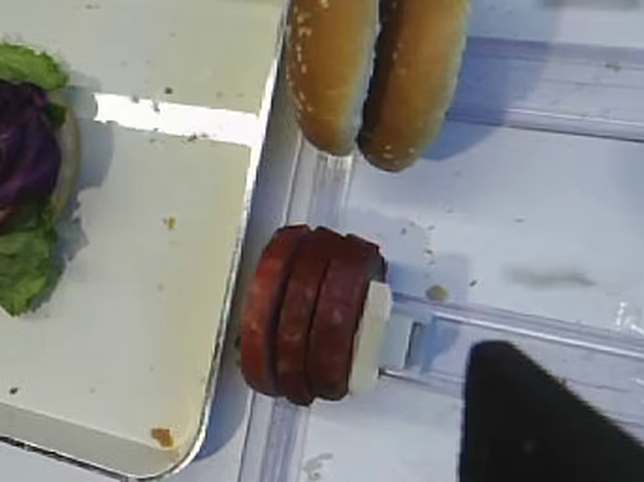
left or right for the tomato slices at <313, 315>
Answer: Right.
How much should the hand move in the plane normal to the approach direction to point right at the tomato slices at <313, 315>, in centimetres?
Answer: Go 3.6 centimetres to the right and 9.7 centimetres down.
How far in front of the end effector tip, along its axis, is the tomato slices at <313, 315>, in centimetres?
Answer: 18.2 centimetres or so.
